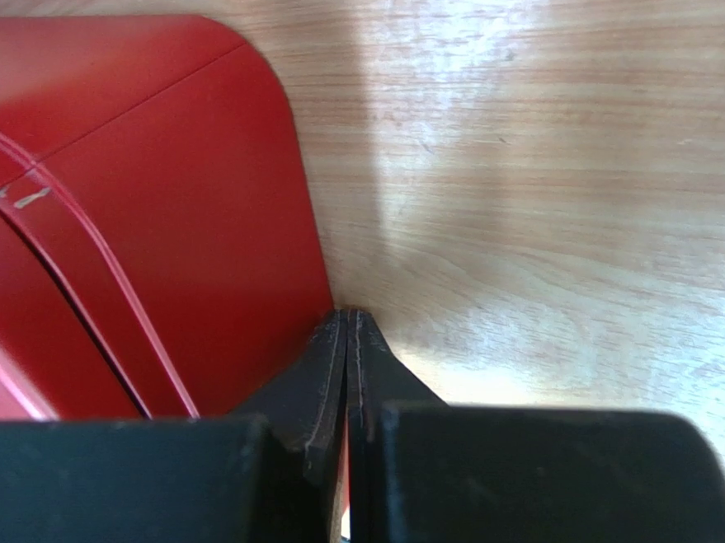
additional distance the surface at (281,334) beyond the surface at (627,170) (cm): 3.2
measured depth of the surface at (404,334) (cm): 14.6
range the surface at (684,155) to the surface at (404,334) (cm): 8.1
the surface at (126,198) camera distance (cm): 8.0
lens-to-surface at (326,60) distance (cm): 10.3
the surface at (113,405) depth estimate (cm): 8.7
